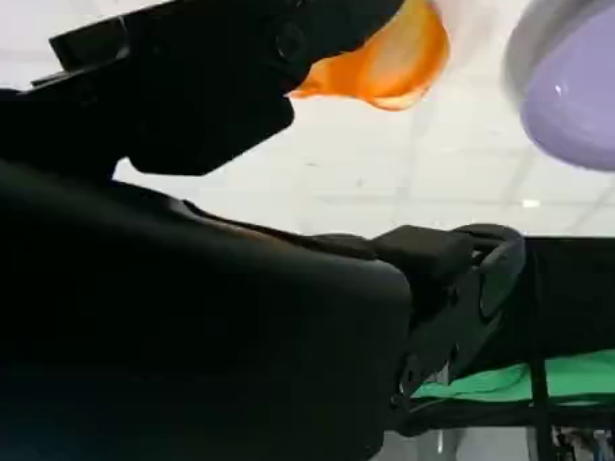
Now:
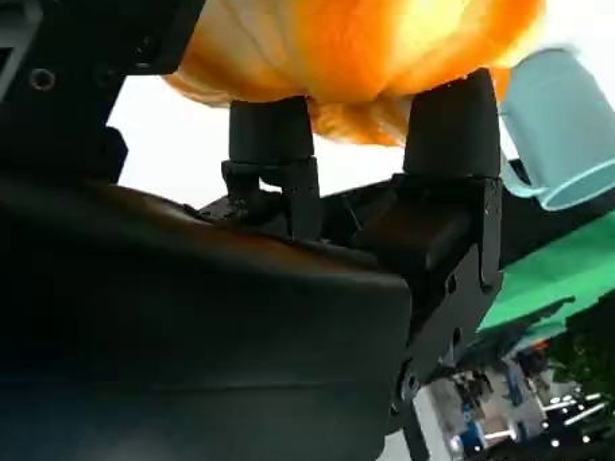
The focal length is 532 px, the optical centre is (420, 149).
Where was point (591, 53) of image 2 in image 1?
out of view
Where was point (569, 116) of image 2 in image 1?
out of view
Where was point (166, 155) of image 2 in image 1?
[478, 185]
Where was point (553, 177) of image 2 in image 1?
out of view
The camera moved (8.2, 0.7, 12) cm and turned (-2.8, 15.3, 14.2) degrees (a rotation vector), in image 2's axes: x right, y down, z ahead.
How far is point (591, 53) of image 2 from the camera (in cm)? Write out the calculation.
In image 1: out of view, so can't triangulate
Depth ≈ 40.5 cm
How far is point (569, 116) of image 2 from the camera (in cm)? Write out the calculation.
In image 1: out of view, so can't triangulate
Depth ≈ 35.9 cm
